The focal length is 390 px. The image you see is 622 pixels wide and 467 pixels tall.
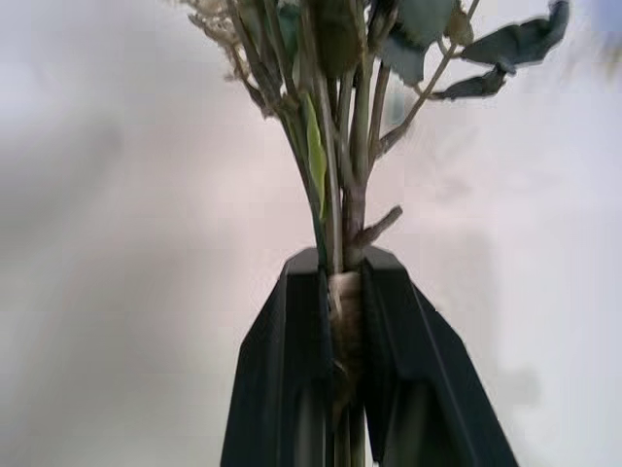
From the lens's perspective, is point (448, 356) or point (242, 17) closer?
point (448, 356)

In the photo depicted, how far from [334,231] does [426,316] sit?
0.088ft

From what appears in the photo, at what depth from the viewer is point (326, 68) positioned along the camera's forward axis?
8.2 cm

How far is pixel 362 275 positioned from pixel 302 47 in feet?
0.16

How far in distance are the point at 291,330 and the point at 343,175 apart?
3.7 centimetres

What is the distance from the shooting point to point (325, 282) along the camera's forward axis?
0.255ft

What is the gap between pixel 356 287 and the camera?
82mm

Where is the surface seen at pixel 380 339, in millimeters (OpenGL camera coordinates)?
(13, -18, -67)

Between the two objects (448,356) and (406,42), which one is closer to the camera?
(448,356)

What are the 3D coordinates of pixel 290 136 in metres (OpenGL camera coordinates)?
(-0.004, 0.022, -0.089)

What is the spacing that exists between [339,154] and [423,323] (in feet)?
0.13

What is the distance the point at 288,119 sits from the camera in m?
0.09

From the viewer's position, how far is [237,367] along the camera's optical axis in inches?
2.57

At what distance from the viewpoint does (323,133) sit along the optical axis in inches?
3.28

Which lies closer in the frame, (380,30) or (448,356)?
(448,356)

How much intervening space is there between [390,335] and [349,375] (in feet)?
0.05

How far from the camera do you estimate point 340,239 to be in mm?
85

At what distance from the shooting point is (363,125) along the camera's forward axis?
87 mm

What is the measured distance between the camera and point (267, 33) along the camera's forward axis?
89mm

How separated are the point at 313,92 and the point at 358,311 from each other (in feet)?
0.16

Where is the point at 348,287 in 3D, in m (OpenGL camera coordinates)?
(0.009, -0.012, -0.081)
